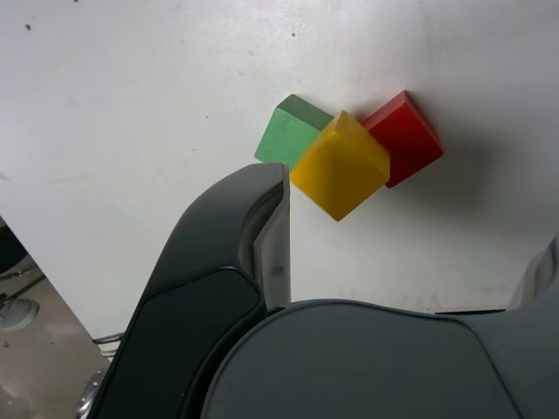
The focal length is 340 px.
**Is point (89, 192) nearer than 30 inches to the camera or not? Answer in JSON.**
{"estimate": true}

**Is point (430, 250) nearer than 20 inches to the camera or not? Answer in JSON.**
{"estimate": true}

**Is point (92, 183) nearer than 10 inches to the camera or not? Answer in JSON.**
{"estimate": false}

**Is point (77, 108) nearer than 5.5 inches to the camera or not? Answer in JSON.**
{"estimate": false}

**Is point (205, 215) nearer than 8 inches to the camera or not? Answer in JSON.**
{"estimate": true}

